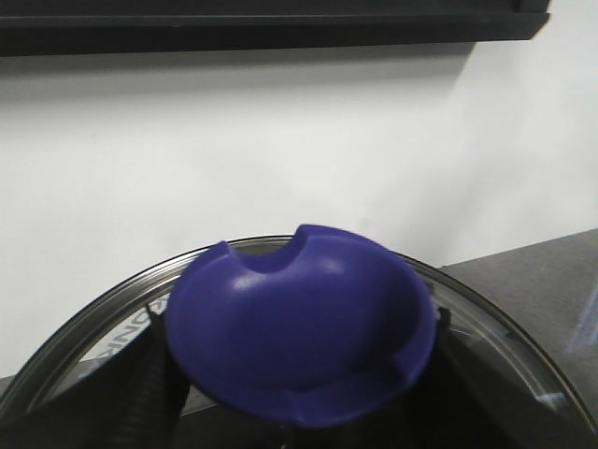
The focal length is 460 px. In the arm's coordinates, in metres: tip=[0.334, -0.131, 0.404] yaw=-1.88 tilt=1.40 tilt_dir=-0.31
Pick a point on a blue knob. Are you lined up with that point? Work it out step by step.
Blue knob: at (299, 323)
Going straight down, the gripper lands at: (298, 337)
Error right in the picture: about 0.001 m
Error up in the picture: about -0.005 m, after correcting for the viewing angle (in raw pixels, the point is above the landing spot)
Picture right, in the arm's axes = (cos(yaw), sin(yaw)) = (cos(-1.88), sin(-1.88)) = (-0.304, -0.953)
Picture up, in the arm's axes = (-sin(yaw), cos(yaw)) = (0.953, -0.304)
Move = error right * picture right + error up * picture up = 0.001 * (-0.304, -0.953) + (-0.005) * (0.953, -0.304) = (-0.005, 0.001) m
Target = tip + move = (0.334, -0.131) + (-0.005, 0.001) = (0.329, -0.130) m
Distance to move = sqrt((-0.005)^2 + 0.001^2) = 0.005 m
Lined up (within 0.02 m)? 0.005 < 0.02, so yes
